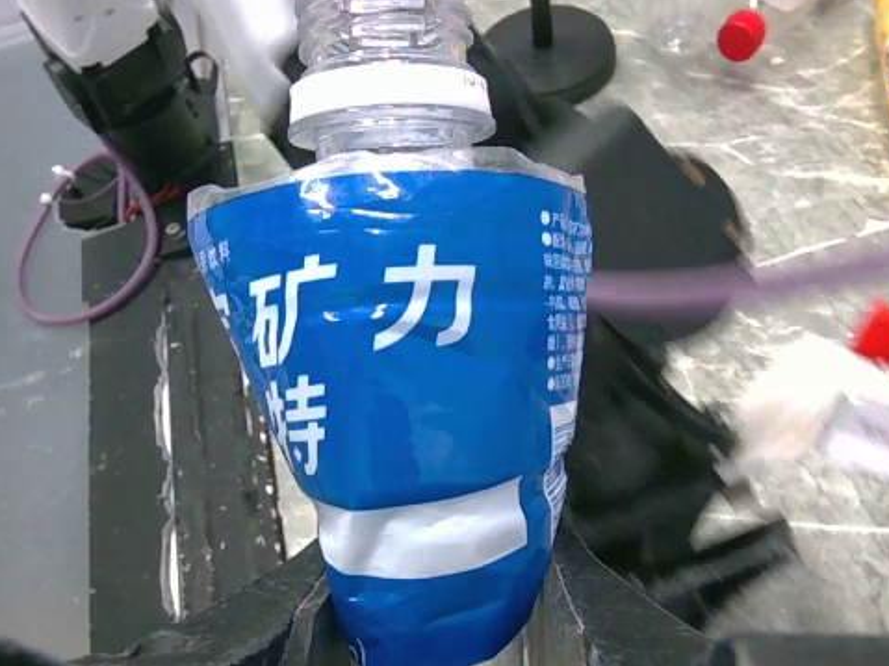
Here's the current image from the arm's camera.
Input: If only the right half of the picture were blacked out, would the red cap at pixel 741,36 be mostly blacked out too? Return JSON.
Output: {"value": "yes"}
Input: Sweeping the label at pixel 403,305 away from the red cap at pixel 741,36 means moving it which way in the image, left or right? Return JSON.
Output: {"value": "left"}
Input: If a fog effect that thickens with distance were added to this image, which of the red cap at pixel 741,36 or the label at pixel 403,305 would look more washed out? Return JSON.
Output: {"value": "the red cap"}
